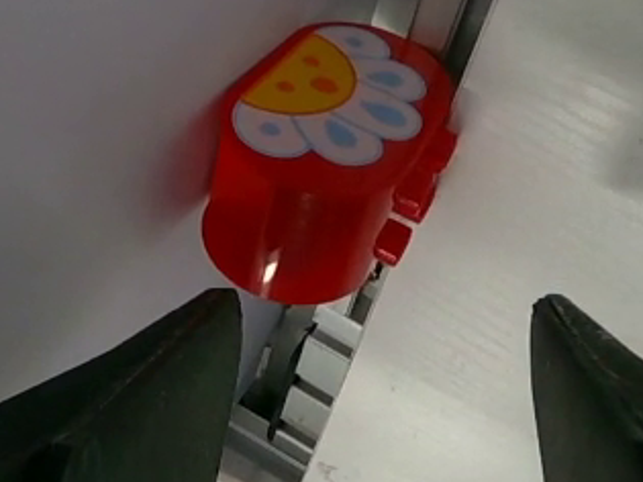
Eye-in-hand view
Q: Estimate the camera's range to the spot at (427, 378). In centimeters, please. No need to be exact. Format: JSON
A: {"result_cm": 22}
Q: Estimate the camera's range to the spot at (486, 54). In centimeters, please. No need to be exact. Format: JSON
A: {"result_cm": 16}
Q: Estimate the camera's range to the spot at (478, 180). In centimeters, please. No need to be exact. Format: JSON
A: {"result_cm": 18}
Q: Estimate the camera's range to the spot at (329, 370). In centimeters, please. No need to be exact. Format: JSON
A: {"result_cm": 27}
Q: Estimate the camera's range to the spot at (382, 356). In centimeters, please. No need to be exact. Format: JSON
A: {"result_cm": 23}
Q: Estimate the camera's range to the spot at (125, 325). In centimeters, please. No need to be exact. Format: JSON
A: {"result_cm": 18}
